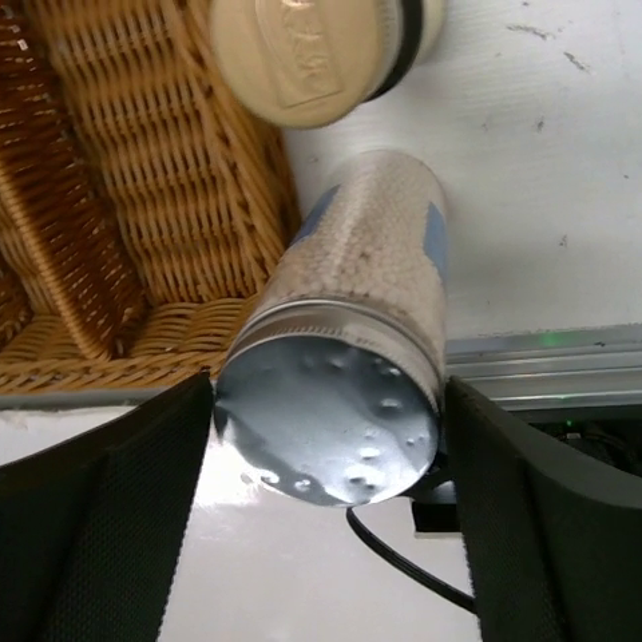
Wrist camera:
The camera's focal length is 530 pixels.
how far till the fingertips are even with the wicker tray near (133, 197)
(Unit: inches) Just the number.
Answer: 5.2
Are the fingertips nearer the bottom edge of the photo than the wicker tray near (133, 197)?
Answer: yes
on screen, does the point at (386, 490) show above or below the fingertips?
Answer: below
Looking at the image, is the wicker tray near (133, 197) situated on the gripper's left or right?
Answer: left
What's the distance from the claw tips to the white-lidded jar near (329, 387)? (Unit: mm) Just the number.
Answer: 30
